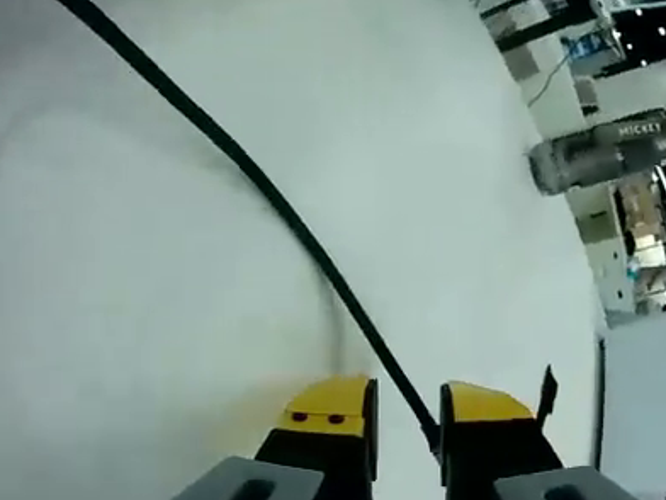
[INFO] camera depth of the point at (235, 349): 10.5 centimetres
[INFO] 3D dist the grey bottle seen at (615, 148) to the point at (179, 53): 41.8 centimetres
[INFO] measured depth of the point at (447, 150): 22.8 centimetres
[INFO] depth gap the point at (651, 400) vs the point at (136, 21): 32.5 centimetres
